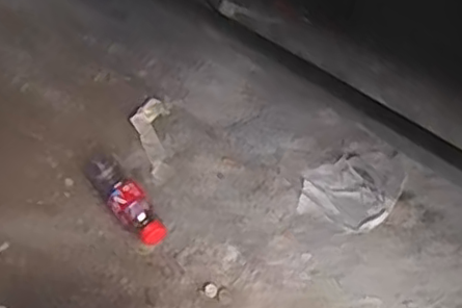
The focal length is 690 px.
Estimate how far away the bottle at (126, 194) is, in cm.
90.0
